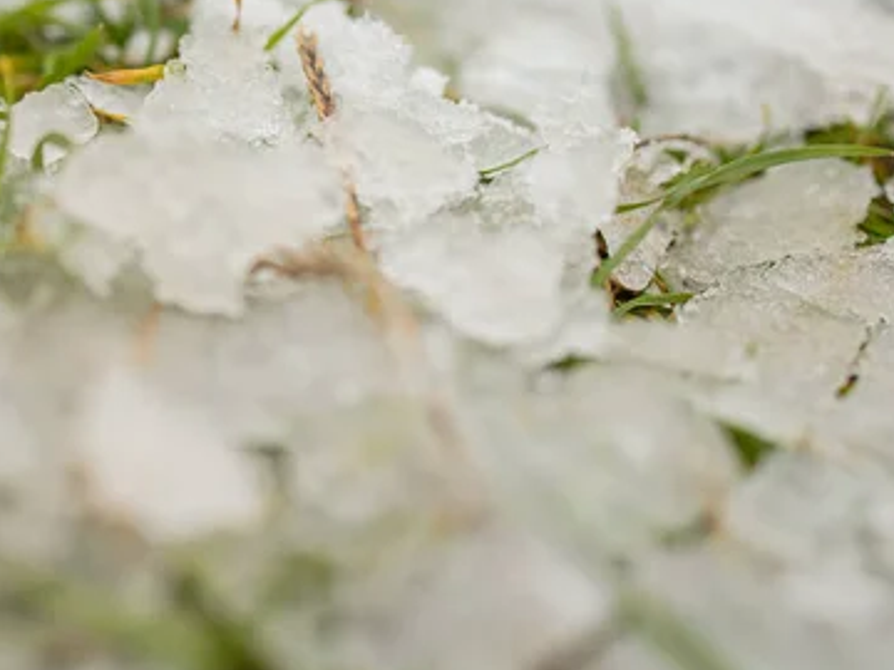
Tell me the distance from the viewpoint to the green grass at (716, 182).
approximately 160 mm
